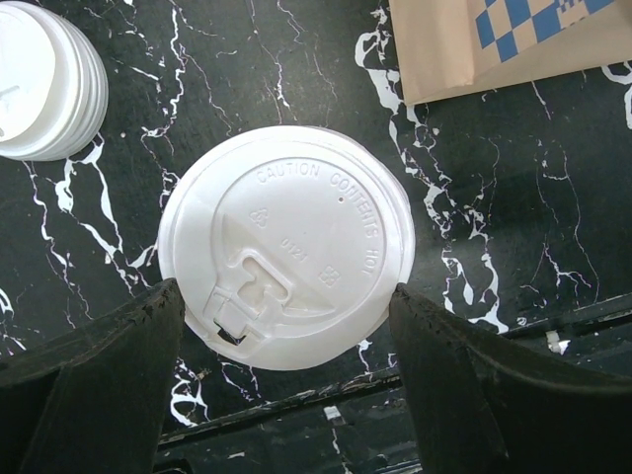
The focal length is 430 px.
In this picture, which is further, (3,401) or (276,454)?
(276,454)

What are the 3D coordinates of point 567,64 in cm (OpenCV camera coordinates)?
(14.8, -10.2, 25.9)

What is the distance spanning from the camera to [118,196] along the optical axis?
0.274m

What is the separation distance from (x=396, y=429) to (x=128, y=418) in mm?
259

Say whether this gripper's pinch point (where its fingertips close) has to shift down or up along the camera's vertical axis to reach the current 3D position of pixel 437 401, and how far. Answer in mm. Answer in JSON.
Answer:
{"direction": "down", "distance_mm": 20}

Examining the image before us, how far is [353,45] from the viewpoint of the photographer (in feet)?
0.864

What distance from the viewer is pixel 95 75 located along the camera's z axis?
0.818 ft

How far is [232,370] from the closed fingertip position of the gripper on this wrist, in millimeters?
175

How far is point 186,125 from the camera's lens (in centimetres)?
26.8

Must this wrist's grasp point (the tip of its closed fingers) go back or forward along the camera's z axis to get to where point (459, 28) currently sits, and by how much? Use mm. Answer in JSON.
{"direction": "forward", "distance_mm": 44}

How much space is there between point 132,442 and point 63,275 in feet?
0.744

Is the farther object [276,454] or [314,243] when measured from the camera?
[276,454]

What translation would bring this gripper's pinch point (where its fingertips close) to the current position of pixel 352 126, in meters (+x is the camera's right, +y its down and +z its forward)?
(0.033, -0.089, 0.123)

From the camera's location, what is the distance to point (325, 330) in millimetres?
146

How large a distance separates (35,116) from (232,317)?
178 millimetres

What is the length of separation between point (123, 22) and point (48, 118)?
7.7 centimetres

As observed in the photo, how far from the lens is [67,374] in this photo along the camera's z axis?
0.069 metres

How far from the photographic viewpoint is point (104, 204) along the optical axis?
0.275 meters

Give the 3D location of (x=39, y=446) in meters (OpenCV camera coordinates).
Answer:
(-0.042, 0.032, 0.062)

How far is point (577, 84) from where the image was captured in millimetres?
272

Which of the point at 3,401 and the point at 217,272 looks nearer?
the point at 3,401

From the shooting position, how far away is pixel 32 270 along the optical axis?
0.281 m

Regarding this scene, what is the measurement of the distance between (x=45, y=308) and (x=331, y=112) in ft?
0.778

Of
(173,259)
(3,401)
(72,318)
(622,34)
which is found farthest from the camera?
(72,318)

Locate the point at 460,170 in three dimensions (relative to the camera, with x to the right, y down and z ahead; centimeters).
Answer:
(9.2, -4.3, 27.9)

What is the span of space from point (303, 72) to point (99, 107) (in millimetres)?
128

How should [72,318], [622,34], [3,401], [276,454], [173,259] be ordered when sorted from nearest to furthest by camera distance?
1. [3,401]
2. [173,259]
3. [622,34]
4. [72,318]
5. [276,454]
